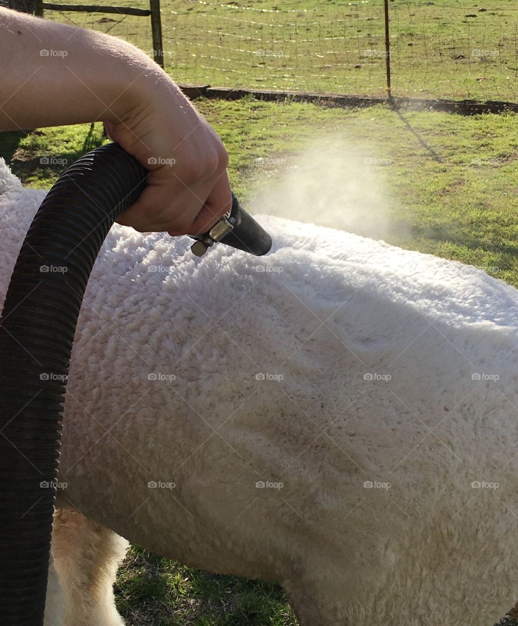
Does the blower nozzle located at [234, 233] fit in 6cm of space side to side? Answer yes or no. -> yes
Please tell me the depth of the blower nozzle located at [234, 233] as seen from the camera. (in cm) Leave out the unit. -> 75.8
